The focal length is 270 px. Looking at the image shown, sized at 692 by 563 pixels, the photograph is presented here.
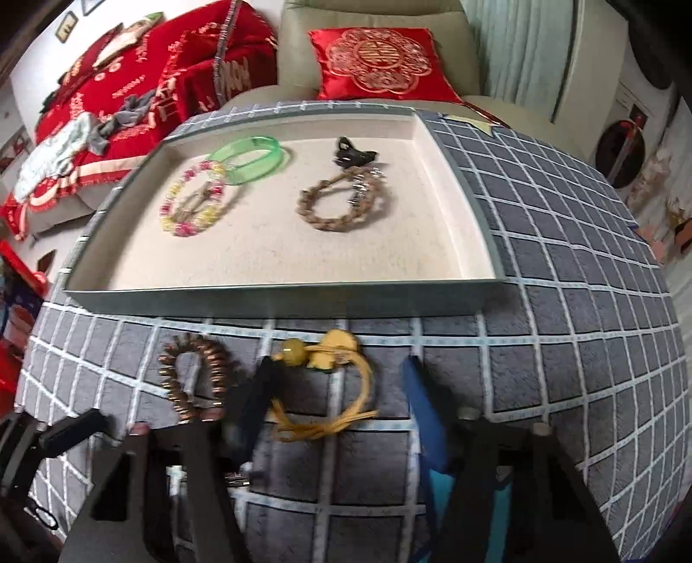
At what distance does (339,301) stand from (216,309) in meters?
0.065

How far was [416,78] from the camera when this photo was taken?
543 mm

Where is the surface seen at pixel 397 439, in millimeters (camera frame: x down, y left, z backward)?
(66, -27, -107)

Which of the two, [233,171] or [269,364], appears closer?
[269,364]

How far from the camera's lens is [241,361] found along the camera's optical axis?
0.425ft

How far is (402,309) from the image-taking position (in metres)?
0.129

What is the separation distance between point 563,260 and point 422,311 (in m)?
0.147

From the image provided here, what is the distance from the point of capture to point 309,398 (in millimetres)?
119

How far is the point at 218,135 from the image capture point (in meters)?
0.231

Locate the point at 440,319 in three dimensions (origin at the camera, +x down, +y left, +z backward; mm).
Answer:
(13, -55, -138)

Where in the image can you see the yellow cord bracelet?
(329,390)

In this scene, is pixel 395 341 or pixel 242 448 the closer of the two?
pixel 242 448

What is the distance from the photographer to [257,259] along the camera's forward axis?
0.523 ft

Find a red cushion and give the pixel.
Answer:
[376,65]

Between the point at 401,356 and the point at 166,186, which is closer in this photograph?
the point at 401,356

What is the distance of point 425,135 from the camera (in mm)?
203

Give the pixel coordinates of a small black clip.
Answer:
[350,156]

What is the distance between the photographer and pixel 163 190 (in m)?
0.216

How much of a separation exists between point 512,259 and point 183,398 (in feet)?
0.720

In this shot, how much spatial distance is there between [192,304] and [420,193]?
176 mm
